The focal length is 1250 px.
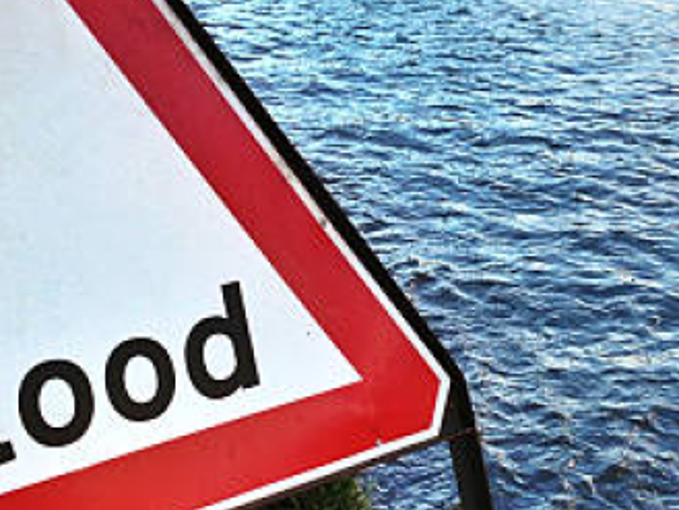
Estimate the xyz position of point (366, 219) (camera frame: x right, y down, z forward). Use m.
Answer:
(0.08, -0.11, 3.84)

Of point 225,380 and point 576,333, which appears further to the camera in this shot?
point 576,333

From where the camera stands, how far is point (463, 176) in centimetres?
420

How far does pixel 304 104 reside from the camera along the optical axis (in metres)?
4.85

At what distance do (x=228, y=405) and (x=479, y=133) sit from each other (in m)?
3.17

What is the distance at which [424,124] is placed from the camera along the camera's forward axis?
4.67 m

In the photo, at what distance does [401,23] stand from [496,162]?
185cm

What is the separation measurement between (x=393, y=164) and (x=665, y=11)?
106 inches

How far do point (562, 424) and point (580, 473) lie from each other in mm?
189

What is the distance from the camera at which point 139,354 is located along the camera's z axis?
1510mm

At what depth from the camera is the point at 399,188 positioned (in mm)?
4084

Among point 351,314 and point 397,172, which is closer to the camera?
point 351,314

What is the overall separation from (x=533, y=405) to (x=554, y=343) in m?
0.31

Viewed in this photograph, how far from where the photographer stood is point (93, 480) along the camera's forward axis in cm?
149

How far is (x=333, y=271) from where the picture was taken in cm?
160

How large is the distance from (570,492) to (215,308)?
1282 mm

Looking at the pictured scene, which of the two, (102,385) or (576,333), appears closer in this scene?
(102,385)

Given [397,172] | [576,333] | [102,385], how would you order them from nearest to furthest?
[102,385] → [576,333] → [397,172]

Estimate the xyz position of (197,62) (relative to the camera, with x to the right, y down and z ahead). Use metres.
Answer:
(-0.17, -0.24, 1.53)

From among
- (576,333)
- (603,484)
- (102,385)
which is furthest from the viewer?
(576,333)

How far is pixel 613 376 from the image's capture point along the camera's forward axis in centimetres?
300

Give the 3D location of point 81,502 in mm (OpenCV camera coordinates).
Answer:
(-301, 288, 1492)

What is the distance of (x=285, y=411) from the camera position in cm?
160
